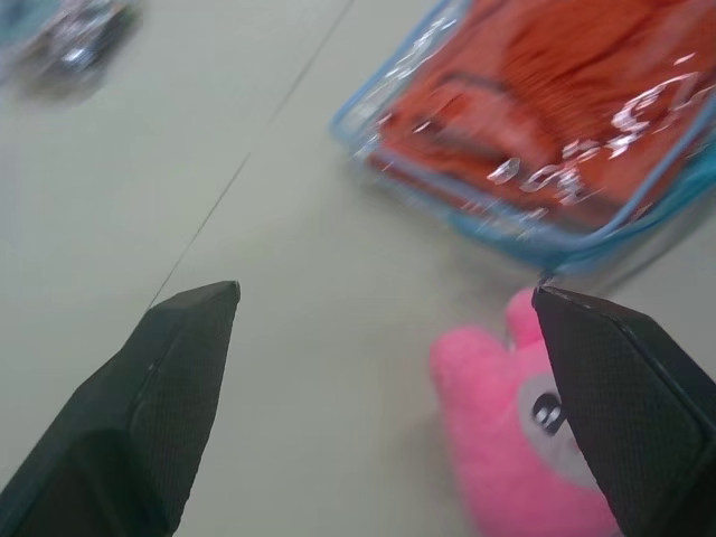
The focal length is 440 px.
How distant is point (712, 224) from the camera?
0.693 ft

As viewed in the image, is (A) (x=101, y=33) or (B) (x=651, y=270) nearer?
(B) (x=651, y=270)

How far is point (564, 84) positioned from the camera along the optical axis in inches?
9.91

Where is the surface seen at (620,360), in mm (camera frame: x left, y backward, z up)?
(-43, -71, -15)

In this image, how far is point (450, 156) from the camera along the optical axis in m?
0.257

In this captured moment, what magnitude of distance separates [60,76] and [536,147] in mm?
550

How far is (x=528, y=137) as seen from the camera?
0.799ft

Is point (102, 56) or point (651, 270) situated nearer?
point (651, 270)

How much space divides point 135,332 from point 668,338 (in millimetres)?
85

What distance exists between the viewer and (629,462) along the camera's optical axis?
0.225ft

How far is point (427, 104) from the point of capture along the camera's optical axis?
11.15 inches

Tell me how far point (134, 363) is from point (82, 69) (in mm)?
606

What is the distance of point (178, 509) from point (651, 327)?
0.082m

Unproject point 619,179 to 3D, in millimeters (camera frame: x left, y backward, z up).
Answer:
(-128, -214, 45)

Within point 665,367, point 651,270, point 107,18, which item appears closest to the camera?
point 665,367

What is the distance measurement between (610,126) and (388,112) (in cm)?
13.4

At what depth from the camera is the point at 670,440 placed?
6.1 centimetres

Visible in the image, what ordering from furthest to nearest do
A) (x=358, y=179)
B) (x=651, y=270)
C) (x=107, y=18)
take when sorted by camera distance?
(x=107, y=18) → (x=358, y=179) → (x=651, y=270)

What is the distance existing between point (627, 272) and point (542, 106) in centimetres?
10.4

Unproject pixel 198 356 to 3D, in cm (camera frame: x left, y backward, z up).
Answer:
(2.8, -7.6, -1.5)

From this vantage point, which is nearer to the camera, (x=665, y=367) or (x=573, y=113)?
(x=665, y=367)

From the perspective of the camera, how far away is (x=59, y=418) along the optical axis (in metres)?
0.058

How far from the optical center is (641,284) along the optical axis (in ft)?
0.697
